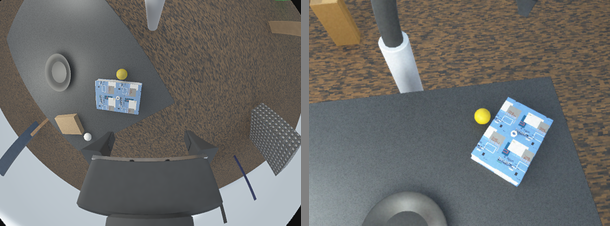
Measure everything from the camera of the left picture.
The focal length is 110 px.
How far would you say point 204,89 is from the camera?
1152mm

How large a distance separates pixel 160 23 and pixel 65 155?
2898 mm

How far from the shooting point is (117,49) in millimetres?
350

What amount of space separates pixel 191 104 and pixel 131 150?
1.088 meters

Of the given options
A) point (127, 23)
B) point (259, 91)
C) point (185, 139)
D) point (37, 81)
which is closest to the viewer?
point (185, 139)

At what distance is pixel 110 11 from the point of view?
0.270 m

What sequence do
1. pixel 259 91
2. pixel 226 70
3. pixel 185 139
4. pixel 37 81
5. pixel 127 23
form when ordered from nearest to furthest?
pixel 185 139 → pixel 37 81 → pixel 127 23 → pixel 226 70 → pixel 259 91

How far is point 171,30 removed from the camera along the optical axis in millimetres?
856

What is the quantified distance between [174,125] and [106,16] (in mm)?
1304

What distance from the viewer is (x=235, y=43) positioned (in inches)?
33.54

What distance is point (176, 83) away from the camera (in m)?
1.128

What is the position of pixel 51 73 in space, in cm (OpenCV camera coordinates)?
(-47.1, -18.8, 36.8)

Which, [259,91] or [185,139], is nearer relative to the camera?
[185,139]

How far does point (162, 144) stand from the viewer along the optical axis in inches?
61.89

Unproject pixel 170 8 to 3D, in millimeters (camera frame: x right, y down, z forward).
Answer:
(205, -974, 734)

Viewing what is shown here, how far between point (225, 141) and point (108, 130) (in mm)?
1874

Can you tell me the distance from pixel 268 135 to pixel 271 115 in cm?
28.8

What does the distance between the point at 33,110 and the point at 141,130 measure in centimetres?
209.9

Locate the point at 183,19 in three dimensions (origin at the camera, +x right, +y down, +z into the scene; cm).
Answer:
(32.4, -88.4, 78.7)

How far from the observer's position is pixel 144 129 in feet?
4.680

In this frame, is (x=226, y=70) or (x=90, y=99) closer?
(x=90, y=99)

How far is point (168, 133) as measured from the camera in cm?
146.7
